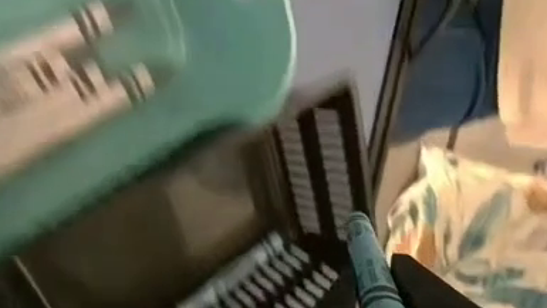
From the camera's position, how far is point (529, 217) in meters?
1.764

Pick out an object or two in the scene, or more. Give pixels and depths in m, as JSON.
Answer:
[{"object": "blue crayon", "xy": [371, 286], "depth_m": 0.084}, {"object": "teal tray", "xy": [37, 172], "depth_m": 0.160}, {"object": "black tray", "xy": [179, 278], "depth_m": 0.219}]

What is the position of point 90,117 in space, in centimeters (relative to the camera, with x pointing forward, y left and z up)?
(17.1, 6.5, 1.3)

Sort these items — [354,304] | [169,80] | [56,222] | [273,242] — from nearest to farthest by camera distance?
[354,304] → [56,222] → [169,80] → [273,242]

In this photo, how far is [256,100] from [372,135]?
158 mm

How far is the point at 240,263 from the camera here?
0.236 m

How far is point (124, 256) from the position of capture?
199 millimetres

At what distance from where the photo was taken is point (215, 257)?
23.1 centimetres

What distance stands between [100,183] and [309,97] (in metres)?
0.081

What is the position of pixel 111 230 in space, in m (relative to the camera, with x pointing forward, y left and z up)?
(0.194, 0.067, -0.032)

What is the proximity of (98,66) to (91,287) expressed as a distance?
0.293ft

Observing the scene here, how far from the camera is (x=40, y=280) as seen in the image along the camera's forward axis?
17.8 centimetres

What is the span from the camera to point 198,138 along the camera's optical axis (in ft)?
0.545

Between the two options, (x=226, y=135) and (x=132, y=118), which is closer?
(x=226, y=135)

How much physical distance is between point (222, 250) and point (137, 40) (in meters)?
0.107

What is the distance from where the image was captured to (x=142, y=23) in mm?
185

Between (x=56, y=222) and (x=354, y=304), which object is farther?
(x=56, y=222)

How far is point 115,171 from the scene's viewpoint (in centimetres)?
15.9
